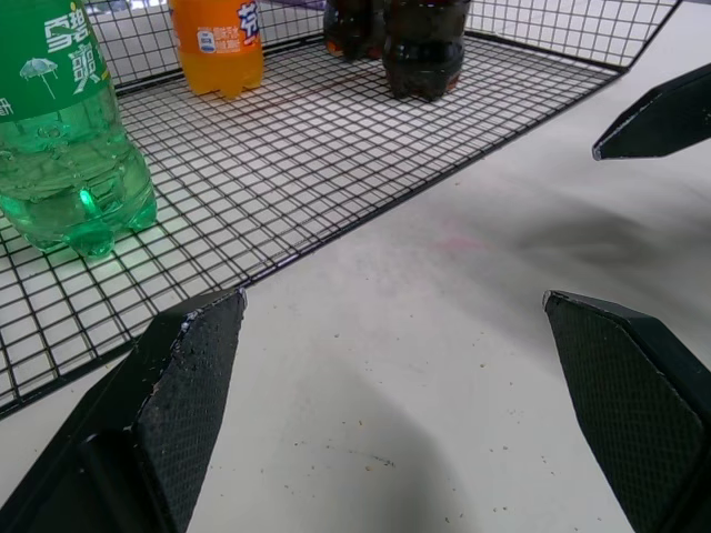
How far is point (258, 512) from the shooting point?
116 millimetres

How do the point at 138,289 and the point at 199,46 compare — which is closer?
the point at 138,289

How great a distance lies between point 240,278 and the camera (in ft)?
0.62

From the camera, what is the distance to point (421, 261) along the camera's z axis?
191 mm

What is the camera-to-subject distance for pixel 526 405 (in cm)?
13.7

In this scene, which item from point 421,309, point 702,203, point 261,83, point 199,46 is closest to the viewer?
point 421,309

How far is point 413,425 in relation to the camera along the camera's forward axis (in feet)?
0.44

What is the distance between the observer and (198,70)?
0.31 m

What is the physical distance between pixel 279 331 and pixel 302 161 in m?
0.13

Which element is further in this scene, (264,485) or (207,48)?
(207,48)

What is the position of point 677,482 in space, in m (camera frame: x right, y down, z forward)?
(0.045, 0.030, 0.060)

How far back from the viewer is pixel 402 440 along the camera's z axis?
0.429 ft

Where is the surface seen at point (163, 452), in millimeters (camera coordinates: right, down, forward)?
(-28, 27, 63)

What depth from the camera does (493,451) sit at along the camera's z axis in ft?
0.42

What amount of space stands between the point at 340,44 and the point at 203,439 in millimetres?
376

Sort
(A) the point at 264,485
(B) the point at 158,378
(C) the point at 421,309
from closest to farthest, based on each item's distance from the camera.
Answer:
1. (B) the point at 158,378
2. (A) the point at 264,485
3. (C) the point at 421,309

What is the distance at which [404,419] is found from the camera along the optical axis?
136mm

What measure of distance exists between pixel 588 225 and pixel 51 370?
0.23 meters

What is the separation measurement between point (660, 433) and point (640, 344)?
0.01m

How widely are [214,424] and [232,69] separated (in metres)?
0.29

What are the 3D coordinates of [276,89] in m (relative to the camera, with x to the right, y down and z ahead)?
(-0.062, -0.140, 0.340)

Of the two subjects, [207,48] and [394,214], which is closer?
[394,214]

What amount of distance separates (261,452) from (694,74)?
20.5cm
